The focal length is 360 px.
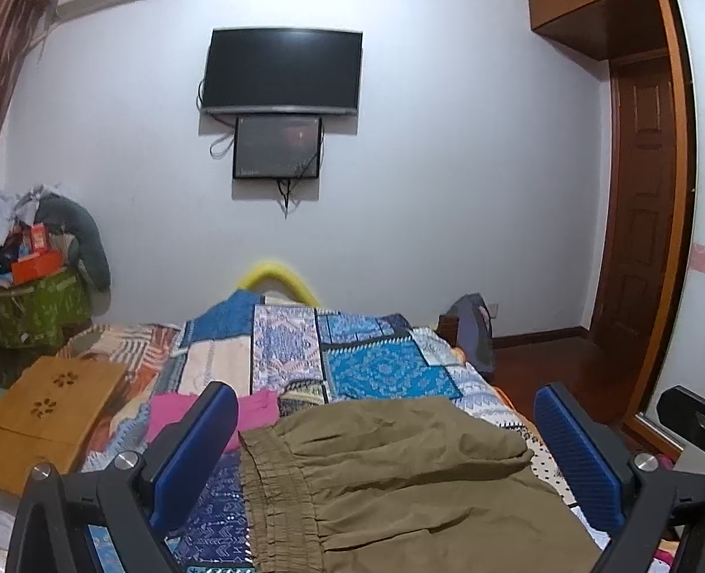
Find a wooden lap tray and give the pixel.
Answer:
[42,421]

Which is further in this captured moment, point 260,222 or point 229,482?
point 260,222

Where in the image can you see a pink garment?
(245, 415)

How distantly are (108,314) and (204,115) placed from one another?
113.0 centimetres

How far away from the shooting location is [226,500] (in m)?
0.35

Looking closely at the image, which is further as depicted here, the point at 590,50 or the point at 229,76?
the point at 590,50

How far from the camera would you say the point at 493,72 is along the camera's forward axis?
1.62 meters

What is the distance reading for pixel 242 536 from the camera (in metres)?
0.29

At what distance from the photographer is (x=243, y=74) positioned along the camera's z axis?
1361 millimetres

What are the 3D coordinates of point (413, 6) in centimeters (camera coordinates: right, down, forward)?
(28.2, -149.0, 144.4)

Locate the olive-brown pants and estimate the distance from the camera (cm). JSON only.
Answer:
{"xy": [402, 514], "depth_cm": 31.5}

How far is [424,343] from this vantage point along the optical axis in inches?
33.87

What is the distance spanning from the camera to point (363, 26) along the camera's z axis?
1446 millimetres

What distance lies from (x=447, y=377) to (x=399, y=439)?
27.0cm

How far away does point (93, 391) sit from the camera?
0.67 meters

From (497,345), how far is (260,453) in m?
1.97

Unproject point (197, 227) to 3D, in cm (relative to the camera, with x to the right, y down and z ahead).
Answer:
(-74.9, -28.1, 158.2)

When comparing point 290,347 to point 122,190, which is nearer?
point 290,347

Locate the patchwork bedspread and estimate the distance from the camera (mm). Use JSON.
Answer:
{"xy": [378, 369], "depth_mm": 761}

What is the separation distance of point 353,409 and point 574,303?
89.31 inches

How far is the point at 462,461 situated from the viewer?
41.0 cm
